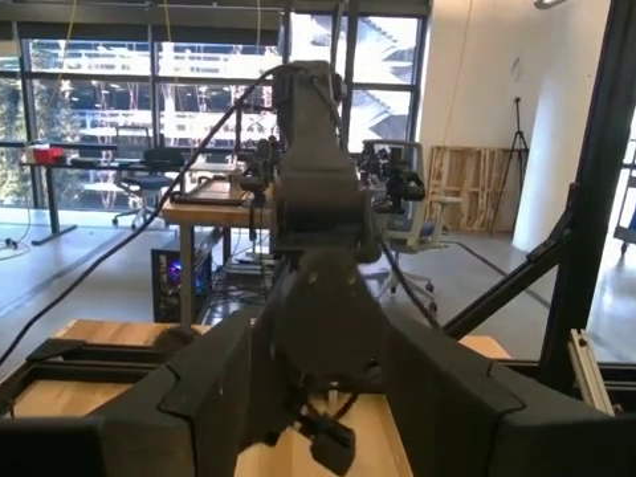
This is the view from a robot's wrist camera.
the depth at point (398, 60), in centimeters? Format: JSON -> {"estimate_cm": 455.7}
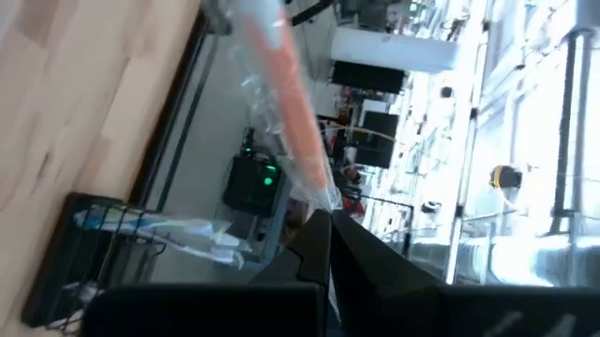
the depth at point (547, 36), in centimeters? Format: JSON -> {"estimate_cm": 325.2}
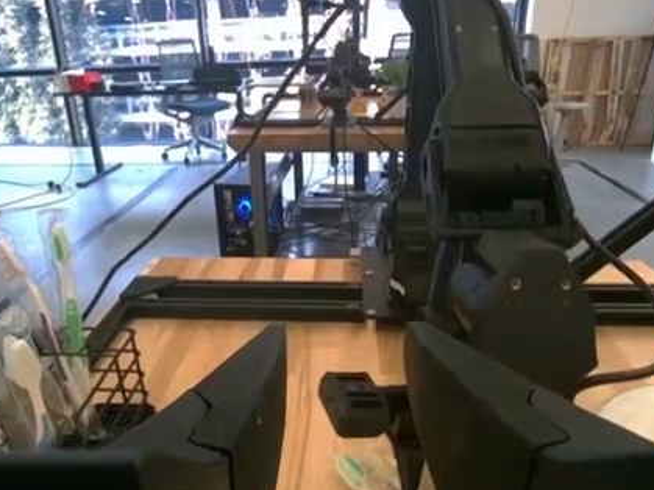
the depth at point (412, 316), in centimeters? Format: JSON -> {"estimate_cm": 60.9}
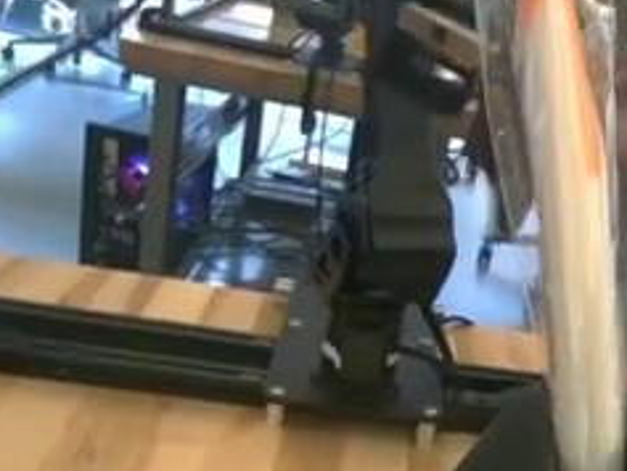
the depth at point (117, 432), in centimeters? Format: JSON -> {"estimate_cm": 58.4}
